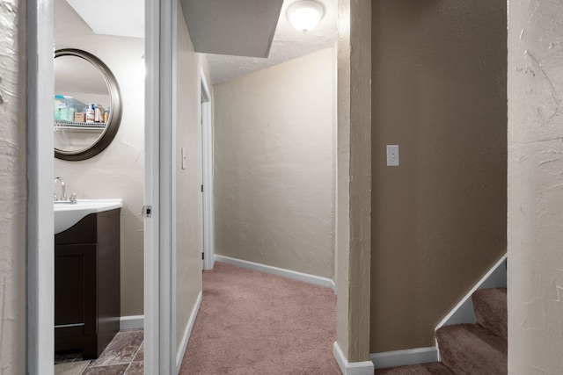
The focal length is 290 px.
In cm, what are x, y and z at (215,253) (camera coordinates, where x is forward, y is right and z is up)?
(375, -85, -84)

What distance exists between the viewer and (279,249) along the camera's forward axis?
10.7 ft

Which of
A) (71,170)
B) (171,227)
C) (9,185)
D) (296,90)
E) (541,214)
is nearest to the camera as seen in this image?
(9,185)

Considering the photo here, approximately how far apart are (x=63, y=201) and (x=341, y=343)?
1914mm

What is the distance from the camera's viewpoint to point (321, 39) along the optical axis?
2.68 metres

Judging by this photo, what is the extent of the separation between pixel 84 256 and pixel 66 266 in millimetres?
102

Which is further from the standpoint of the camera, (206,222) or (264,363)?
(206,222)

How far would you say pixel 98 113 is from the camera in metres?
2.02

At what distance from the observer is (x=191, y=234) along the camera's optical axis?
6.59 ft

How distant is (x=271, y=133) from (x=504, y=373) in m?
2.70

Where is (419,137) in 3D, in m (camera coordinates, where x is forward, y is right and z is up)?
(1.58, 0.74, 0.27)

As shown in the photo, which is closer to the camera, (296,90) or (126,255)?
(126,255)

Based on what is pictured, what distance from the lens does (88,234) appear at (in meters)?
1.66

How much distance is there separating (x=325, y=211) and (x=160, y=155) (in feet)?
6.06

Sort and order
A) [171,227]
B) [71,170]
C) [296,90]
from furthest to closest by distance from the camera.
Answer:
1. [296,90]
2. [71,170]
3. [171,227]

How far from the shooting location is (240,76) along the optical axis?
3.50 meters

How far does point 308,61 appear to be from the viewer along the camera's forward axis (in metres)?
3.00

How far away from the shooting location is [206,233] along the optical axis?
3.51 meters

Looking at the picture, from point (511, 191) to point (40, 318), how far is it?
85cm

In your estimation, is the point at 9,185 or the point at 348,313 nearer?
the point at 9,185

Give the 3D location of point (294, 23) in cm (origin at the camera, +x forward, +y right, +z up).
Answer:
(224, 10, 125)

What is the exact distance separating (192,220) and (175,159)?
698 mm

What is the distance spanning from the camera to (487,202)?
1.65 m
